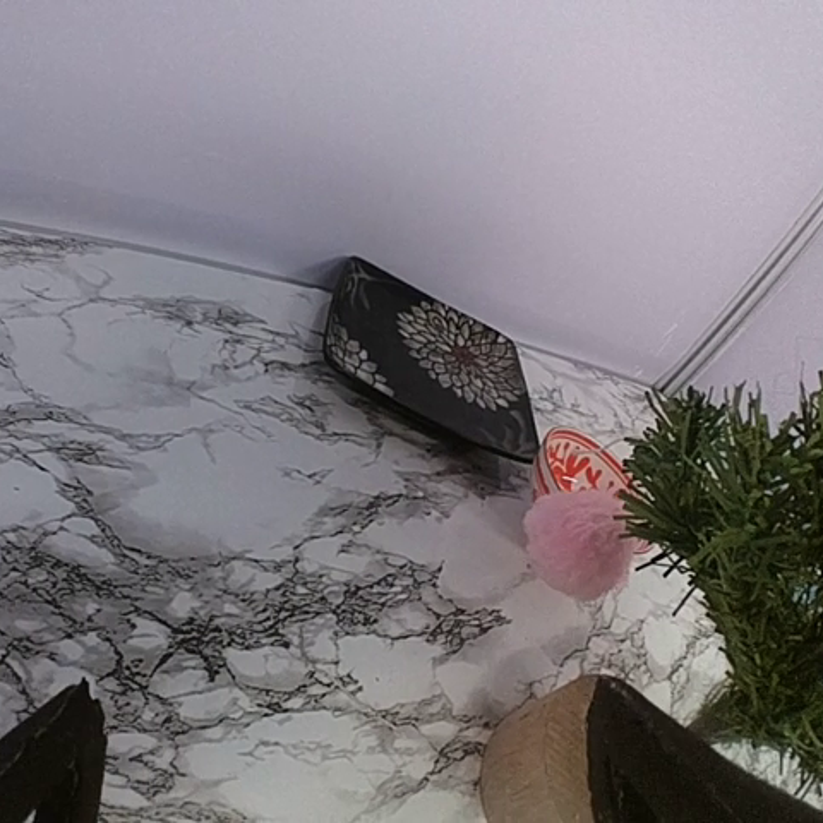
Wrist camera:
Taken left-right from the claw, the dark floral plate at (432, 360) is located 8 centimetres to the right.
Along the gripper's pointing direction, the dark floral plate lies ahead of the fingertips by 41 centimetres.
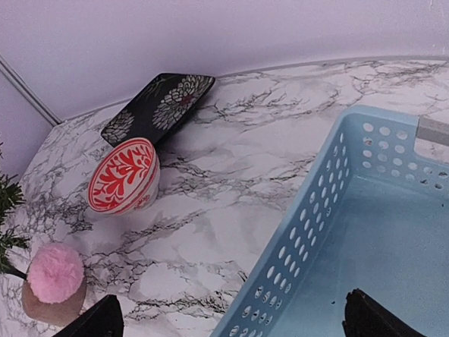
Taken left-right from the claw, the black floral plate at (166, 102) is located 12 centimetres to the left.
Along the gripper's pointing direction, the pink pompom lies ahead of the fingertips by 7 centimetres.
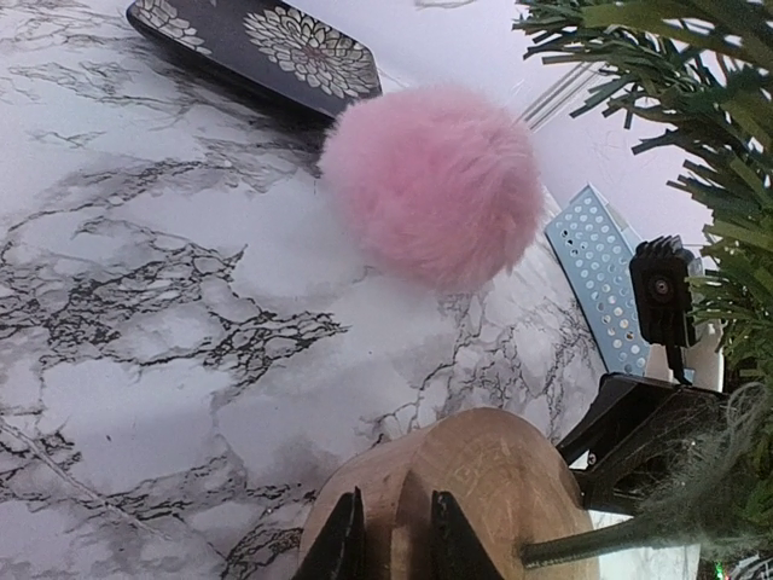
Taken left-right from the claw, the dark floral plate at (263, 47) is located 10 centimetres to the left.
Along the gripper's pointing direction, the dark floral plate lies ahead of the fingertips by 26 centimetres.
